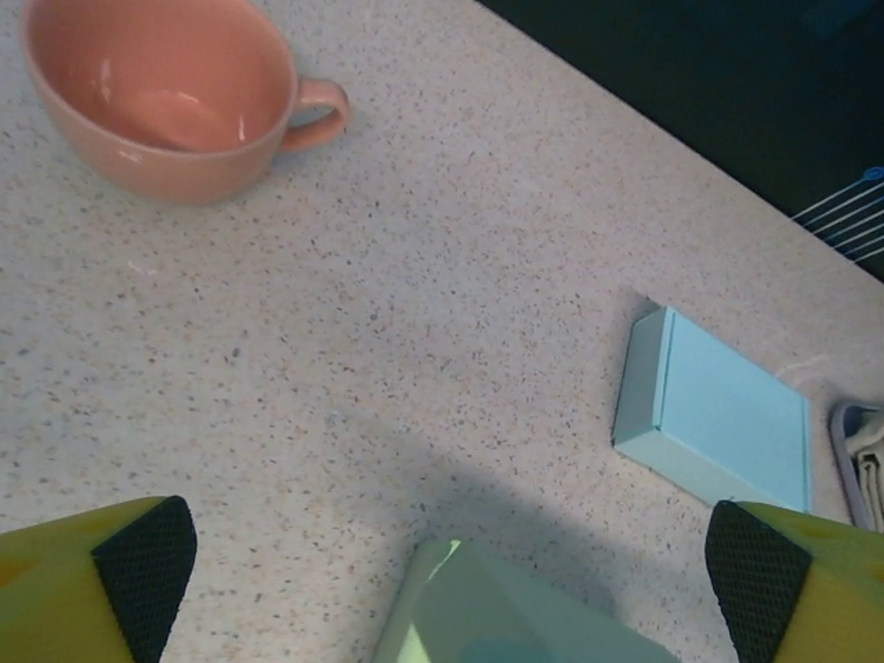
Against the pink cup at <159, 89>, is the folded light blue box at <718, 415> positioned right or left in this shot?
right
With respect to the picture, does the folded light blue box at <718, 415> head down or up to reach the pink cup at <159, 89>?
up
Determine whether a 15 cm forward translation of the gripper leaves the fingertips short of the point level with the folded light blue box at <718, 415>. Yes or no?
yes
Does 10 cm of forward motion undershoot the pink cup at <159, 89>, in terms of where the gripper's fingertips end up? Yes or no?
yes
